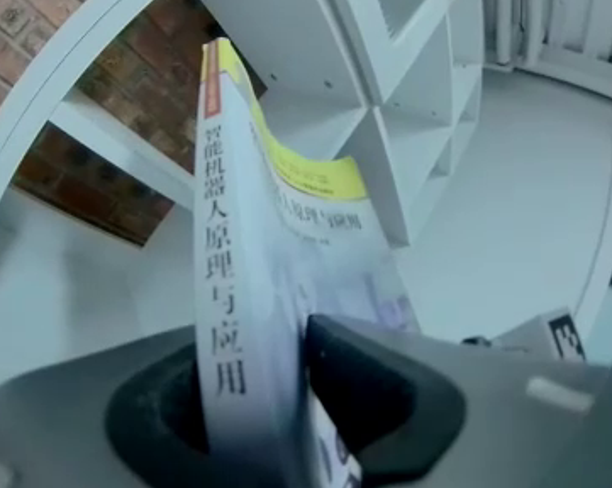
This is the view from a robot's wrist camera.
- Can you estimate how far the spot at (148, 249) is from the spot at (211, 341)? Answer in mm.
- 447 mm
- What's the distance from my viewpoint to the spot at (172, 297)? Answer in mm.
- 362 mm
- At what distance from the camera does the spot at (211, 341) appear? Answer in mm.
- 70 mm
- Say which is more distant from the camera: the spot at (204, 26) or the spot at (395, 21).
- The spot at (204, 26)
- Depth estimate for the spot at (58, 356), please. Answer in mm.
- 212 mm
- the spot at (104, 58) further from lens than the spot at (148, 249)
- No
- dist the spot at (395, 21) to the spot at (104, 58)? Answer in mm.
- 470 mm
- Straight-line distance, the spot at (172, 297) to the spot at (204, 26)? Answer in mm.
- 491 mm
